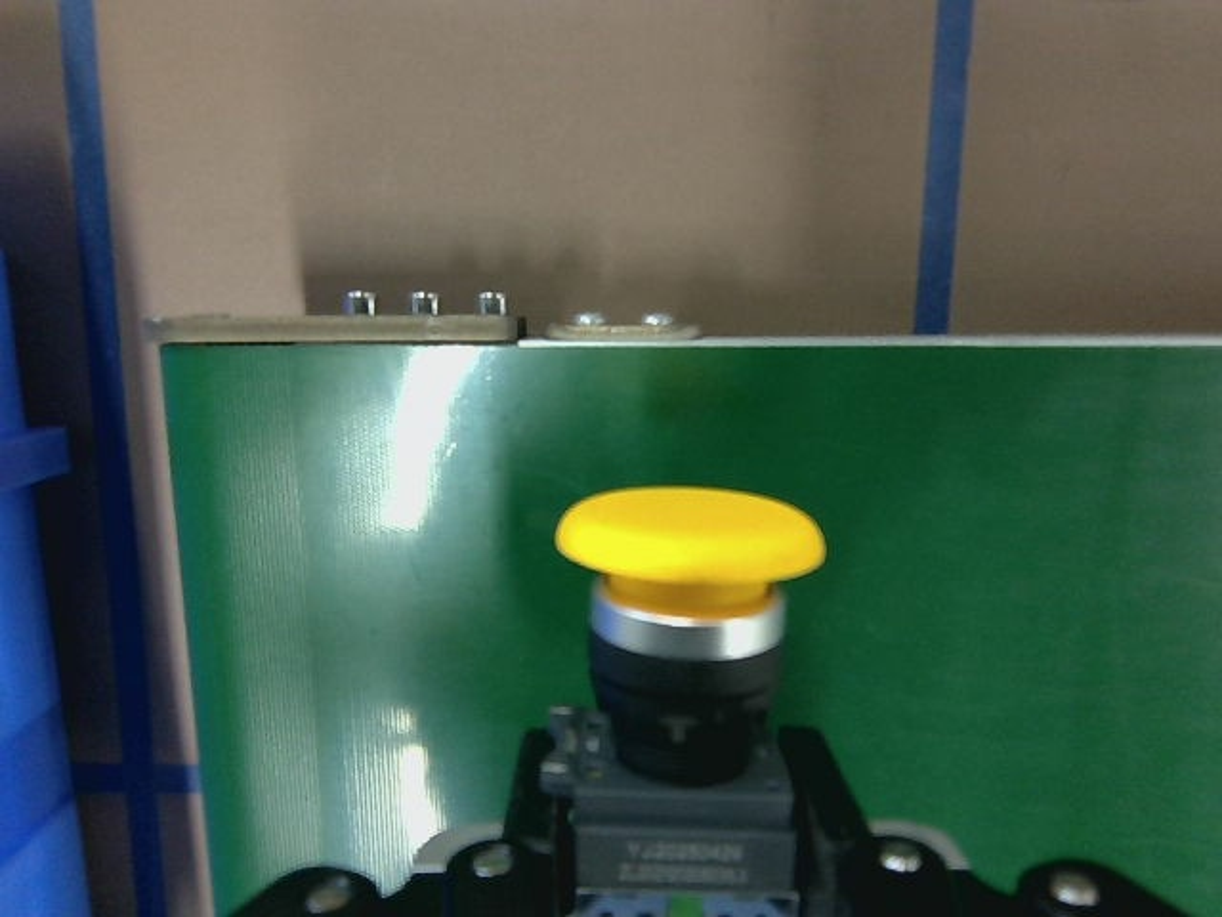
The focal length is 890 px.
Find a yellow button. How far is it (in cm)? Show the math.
Location: (701, 553)
Edges: (560, 552), (823, 552)
Apparent size = 823 − 560 = 263 px
True size ≈ 4.3 cm
Depth = focal length × true size / apparent size = 890 × 4.3 / 263 = 14.6 cm
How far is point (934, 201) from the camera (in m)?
0.249
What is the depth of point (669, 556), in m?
0.137
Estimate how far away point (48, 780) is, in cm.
26.6
